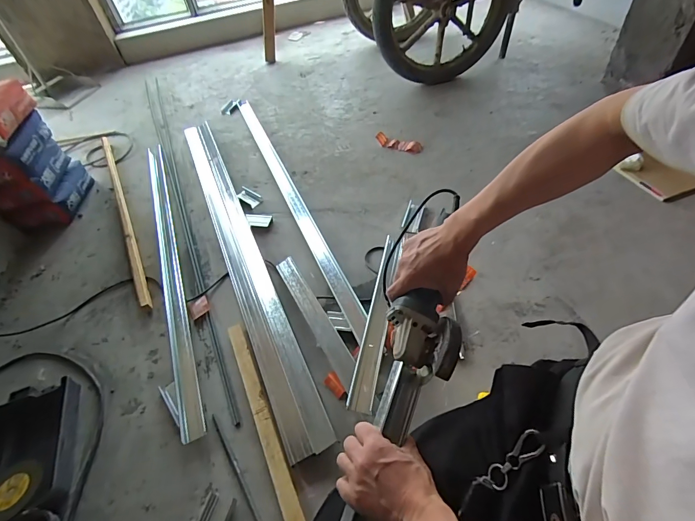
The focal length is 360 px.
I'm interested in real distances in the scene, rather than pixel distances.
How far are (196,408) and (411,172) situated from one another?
0.912 meters

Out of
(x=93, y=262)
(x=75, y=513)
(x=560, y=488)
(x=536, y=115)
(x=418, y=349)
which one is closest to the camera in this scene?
(x=560, y=488)

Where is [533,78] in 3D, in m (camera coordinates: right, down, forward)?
(0.774, -0.762, 1.495)

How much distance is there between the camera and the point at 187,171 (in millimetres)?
1323

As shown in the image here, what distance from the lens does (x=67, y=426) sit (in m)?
0.744

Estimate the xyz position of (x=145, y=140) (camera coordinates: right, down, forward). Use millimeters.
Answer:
(-818, -490, 1448)

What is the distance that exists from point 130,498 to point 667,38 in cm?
191.1

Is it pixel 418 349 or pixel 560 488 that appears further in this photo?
pixel 418 349

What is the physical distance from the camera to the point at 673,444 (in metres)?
0.270

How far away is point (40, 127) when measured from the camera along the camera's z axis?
42.84 inches

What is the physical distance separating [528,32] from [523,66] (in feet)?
1.167

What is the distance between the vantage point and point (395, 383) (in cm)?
51.8

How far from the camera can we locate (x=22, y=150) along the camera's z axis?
3.365ft

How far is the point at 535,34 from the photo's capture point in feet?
5.761

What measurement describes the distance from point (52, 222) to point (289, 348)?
0.956 meters

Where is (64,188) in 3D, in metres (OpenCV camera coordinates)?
(-0.931, -0.240, 1.180)

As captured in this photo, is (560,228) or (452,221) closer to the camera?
(452,221)

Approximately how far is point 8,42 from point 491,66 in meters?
2.302

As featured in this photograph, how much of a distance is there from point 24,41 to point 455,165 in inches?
83.64

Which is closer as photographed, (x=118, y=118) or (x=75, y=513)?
(x=75, y=513)

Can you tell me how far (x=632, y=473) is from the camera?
0.948 feet

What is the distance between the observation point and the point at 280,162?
1.287 meters

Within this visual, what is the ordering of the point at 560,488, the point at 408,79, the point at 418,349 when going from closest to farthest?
the point at 560,488 < the point at 418,349 < the point at 408,79
